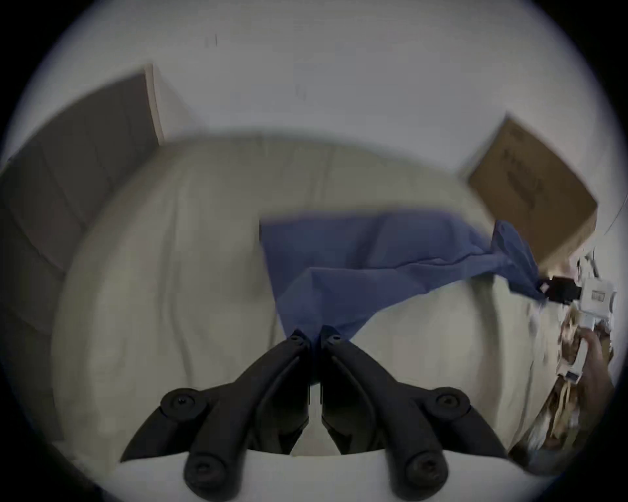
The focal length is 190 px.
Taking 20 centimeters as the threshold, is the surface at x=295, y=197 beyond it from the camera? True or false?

True

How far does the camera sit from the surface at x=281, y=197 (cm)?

35.9 centimeters

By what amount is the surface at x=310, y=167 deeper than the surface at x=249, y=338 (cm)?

23.8 centimeters

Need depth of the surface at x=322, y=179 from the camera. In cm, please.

42.0 centimeters

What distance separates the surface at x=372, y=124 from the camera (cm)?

57.9 centimeters

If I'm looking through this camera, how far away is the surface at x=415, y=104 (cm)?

48.1 centimeters

